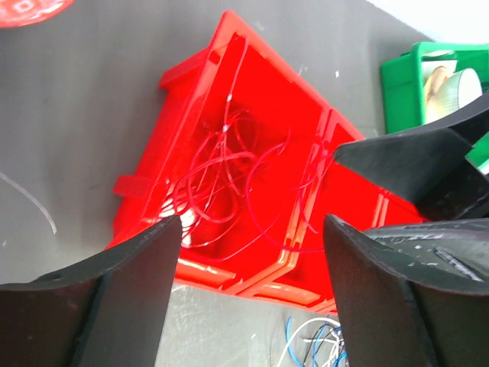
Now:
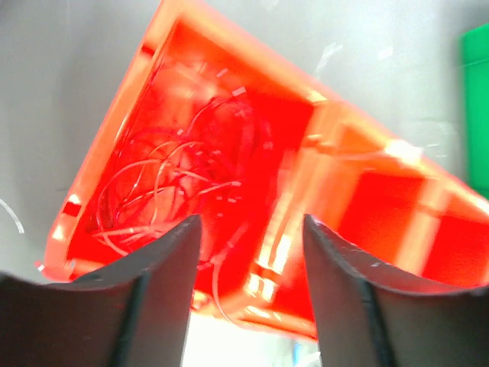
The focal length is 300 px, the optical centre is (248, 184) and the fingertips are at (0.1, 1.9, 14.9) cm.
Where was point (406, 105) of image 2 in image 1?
[351, 116]
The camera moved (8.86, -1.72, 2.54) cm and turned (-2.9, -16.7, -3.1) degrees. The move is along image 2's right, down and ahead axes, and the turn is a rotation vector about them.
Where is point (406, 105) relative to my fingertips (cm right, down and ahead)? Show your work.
Same point in image 1: (351, 116)
Lens distortion: small
Without the rotation = (351, 116) rotated by (2.9, 16.7, 3.1) degrees = (471, 96)
Disparity in x = 471 - 406 = 65 px
Pixels from centre = 471 - 248 = 223 px
Depth = (focal length × move right - pixels from centre × move ahead) / disparity = (300 × 8.86 - 223 × 2.54) / 65 = (2658 - 566.42) / 65 = 2091.58 / 65 = 32.2 cm
Right of the camera = (x - centre x) × depth / focal length = (406 - 248) × 32.2 / 300 = 17.0 cm
Down from the camera = (y - centre y) × depth / focal length = (105 - 184) × 32.2 / 300 = -8.5 cm
Offset = (right, down, depth) - fingertips = (17.0, -8.5, 32.2) - (0.1, 1.9, 14.9) = (16.9, -10.4, 17.3) cm
Would closing now pinch that exact spot? no
